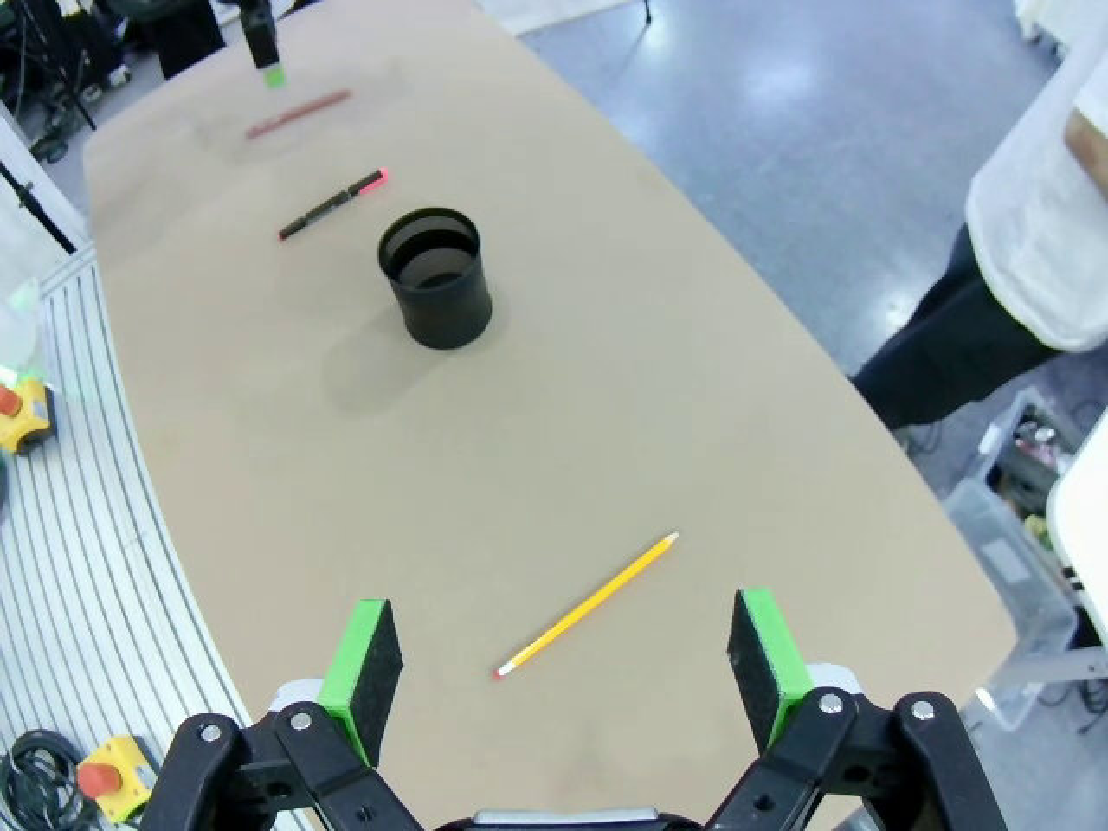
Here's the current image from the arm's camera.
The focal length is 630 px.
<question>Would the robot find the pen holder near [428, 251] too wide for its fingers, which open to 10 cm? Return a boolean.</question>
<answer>false</answer>
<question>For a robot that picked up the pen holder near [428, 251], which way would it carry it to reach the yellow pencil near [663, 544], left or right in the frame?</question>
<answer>right</answer>
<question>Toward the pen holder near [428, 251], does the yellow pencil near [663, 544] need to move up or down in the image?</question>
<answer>up</answer>
